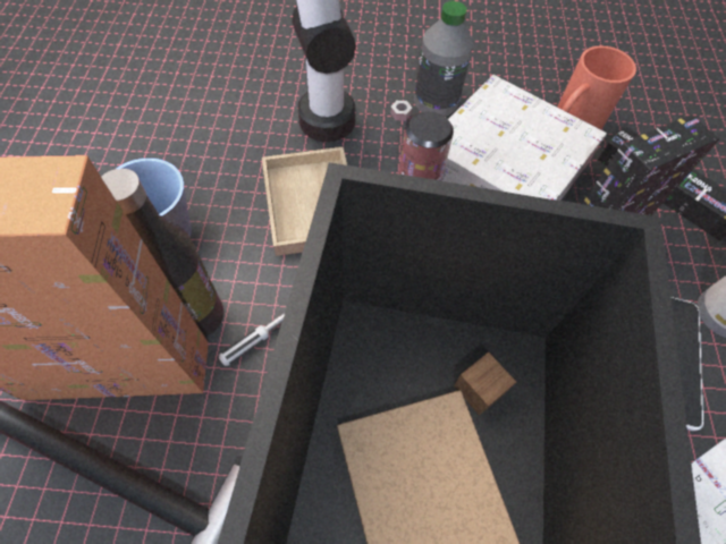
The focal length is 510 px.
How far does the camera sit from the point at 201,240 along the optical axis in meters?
0.62

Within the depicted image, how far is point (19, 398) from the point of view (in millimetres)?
516

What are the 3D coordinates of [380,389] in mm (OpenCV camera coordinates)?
(19, 124, 537)

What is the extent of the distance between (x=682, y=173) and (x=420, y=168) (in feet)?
0.92

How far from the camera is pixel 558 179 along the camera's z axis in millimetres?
608

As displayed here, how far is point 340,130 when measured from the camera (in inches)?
27.30

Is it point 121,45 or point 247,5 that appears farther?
point 247,5

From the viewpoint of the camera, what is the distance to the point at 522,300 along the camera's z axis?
51.1cm

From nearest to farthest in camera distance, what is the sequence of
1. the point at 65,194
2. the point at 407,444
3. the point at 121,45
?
the point at 65,194 < the point at 407,444 < the point at 121,45

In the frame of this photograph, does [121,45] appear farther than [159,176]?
Yes

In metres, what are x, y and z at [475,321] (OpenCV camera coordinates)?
(0.127, 0.055, 0.570)

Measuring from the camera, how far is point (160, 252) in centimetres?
42.6

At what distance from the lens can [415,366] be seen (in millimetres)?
550

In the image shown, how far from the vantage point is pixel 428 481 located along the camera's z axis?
18.70 inches

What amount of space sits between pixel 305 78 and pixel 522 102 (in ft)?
1.06

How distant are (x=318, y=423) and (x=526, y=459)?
0.21 m

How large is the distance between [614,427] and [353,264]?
268mm
